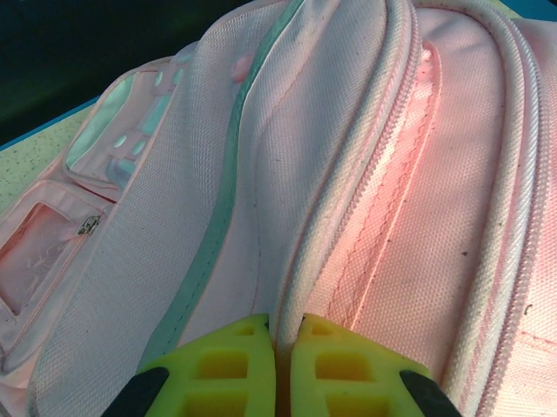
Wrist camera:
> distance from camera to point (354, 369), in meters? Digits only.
0.068
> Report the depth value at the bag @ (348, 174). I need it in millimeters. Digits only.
87
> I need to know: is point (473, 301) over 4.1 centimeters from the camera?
Yes
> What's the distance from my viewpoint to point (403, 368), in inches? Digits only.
2.5
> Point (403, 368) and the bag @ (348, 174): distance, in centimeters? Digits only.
4.6
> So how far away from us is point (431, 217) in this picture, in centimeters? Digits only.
10.1
